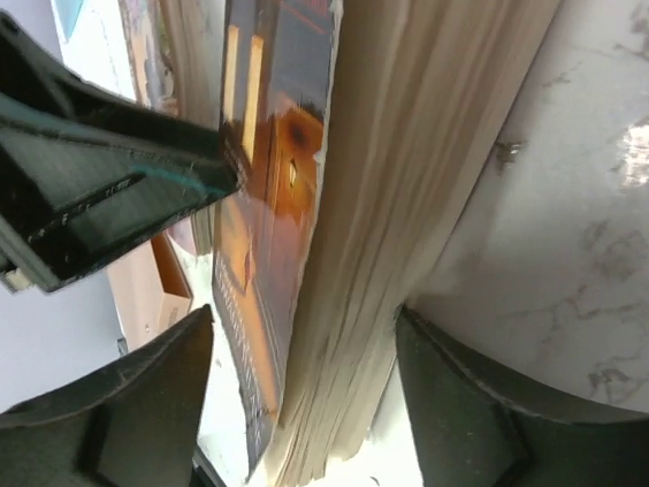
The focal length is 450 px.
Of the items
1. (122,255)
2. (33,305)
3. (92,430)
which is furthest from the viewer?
(33,305)

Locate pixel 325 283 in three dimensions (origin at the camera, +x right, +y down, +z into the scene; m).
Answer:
(0.000, 0.011, 0.124)

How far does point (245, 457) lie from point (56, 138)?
262mm

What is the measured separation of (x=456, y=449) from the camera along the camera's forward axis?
91mm

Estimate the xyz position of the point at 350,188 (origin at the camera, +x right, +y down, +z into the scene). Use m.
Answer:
(0.006, -0.013, 0.109)

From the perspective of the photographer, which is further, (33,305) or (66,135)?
(33,305)

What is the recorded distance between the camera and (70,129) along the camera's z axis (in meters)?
0.16

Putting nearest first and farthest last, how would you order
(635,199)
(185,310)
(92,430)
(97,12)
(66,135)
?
1. (92,430)
2. (635,199)
3. (66,135)
4. (185,310)
5. (97,12)

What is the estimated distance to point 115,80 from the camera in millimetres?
389

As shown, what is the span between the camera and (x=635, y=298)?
0.09 m

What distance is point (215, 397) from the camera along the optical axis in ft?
1.16

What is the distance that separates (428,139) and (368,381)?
88 millimetres

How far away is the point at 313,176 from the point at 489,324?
6.3 centimetres

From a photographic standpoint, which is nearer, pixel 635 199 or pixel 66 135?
pixel 635 199

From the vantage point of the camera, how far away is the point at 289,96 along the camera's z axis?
0.410 ft

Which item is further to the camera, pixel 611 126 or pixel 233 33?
pixel 233 33

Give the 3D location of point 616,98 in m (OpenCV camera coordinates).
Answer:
(0.057, -0.028, 0.090)

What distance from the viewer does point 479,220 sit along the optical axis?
0.12 meters

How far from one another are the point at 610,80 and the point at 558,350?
0.06m

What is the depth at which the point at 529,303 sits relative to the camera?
0.11 meters

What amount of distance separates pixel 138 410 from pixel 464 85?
3.81 inches

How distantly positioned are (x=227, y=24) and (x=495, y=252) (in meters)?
0.13

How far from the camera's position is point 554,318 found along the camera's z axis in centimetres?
11.0
